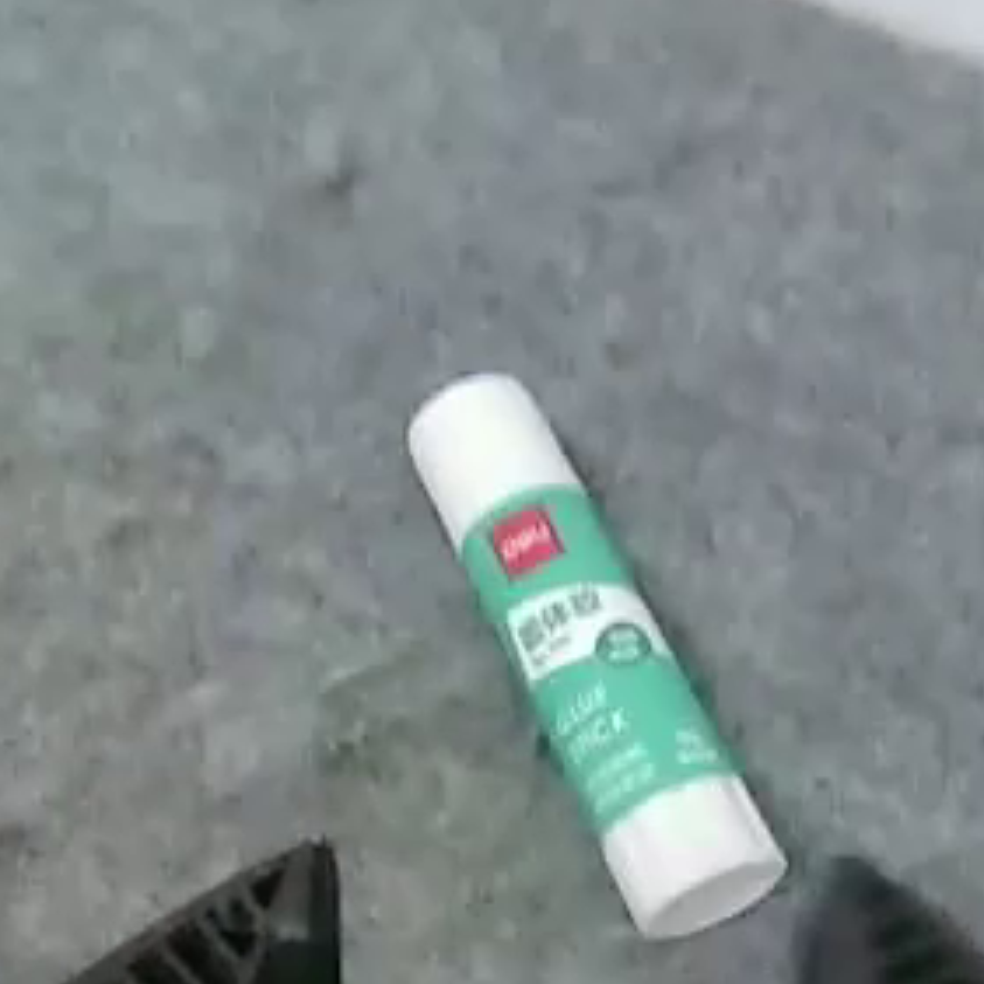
depth to the glue stick @ (691, 849)	7.5 in.
the glue stick @ (691, 849) - width	0.8 in.
the glue stick @ (691, 849) longest visible dimension	3.4 in.
